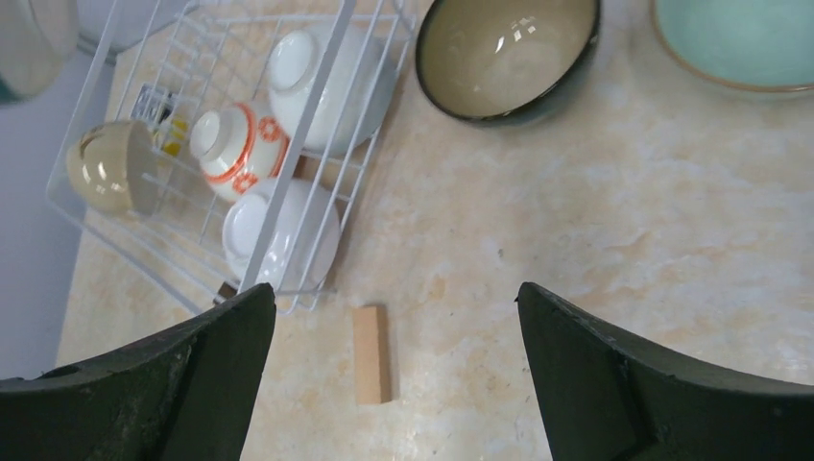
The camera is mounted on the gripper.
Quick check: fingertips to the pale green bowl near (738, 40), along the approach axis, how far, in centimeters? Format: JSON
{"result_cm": 15.4}

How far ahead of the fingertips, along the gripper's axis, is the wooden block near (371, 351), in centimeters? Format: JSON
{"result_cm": 6.1}

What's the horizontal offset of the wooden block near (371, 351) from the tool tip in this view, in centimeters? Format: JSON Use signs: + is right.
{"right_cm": -2.4}

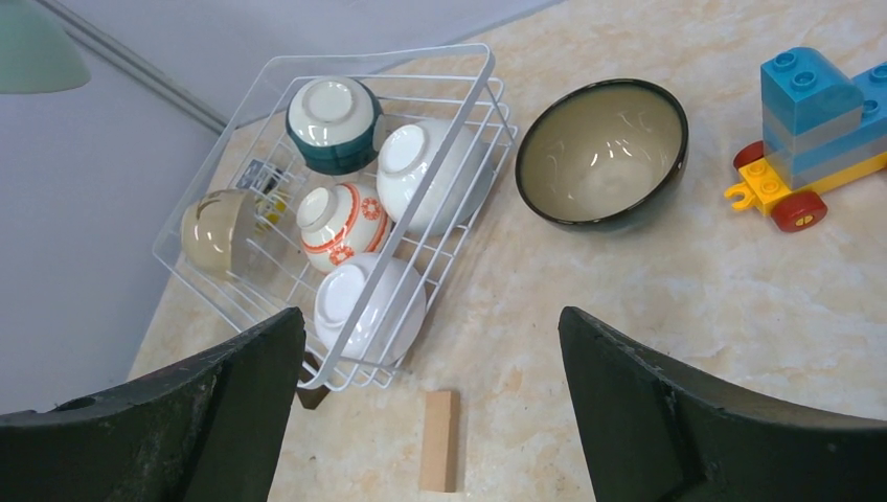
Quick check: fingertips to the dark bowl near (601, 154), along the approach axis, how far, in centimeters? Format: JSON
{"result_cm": 22.4}

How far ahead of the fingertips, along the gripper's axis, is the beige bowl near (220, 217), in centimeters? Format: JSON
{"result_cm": 27.5}

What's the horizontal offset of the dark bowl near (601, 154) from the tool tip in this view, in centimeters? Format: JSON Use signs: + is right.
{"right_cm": 13.6}

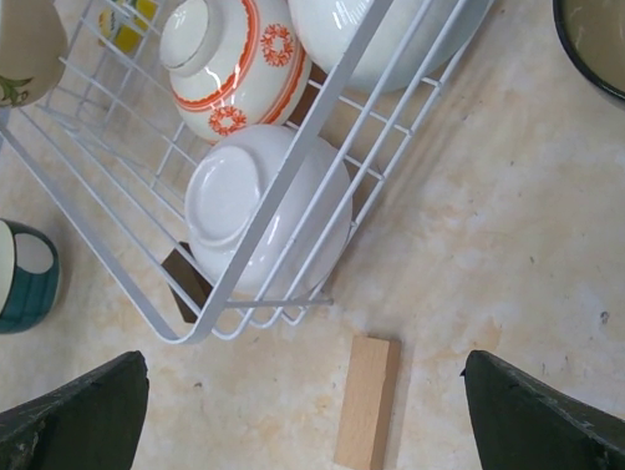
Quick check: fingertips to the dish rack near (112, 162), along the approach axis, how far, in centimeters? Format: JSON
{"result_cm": 35.2}

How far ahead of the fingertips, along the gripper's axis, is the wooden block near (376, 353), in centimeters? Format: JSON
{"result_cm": 8.8}

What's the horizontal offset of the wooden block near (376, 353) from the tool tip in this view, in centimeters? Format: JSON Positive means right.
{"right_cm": 3.6}

